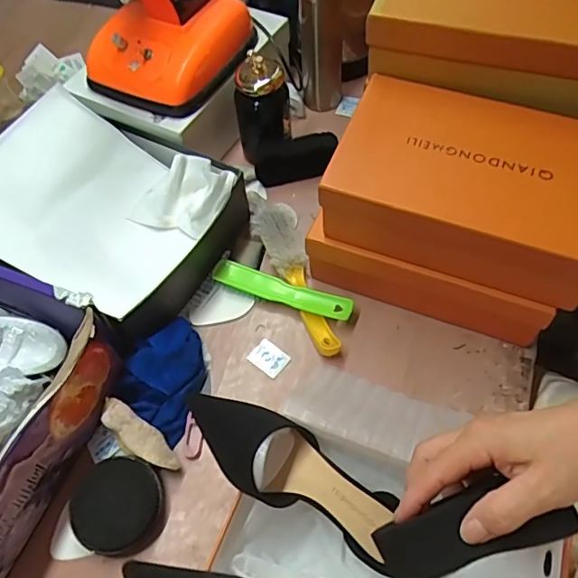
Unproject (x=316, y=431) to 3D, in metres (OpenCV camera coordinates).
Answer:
(0.027, 0.140, 0.518)

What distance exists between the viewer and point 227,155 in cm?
86.0

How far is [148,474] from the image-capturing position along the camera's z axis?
569 mm

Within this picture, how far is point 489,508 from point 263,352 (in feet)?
1.228

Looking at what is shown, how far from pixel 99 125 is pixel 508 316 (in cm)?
59.0

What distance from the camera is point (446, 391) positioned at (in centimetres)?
61.5

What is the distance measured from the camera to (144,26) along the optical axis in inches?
27.71

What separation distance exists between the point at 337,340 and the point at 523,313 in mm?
211

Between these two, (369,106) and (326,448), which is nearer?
(326,448)

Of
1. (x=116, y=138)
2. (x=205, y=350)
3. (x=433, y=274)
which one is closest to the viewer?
(x=433, y=274)

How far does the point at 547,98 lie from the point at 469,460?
42.5 cm

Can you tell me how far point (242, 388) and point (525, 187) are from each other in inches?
15.13

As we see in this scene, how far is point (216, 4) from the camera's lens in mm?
753

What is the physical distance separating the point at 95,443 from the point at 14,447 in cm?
13.2

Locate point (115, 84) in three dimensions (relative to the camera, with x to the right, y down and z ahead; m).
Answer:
(-0.241, -0.283, 0.731)

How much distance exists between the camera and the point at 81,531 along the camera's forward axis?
53.6cm

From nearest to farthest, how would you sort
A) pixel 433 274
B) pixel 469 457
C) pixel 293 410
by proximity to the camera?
pixel 469 457 → pixel 293 410 → pixel 433 274

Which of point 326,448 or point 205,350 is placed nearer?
point 326,448

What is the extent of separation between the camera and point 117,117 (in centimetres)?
73.6

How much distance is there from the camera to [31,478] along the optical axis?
0.517 meters

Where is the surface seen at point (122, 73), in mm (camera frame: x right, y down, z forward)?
(-226, -292, 717)

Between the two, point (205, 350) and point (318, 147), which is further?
point (318, 147)

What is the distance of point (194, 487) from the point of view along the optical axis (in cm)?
58.2
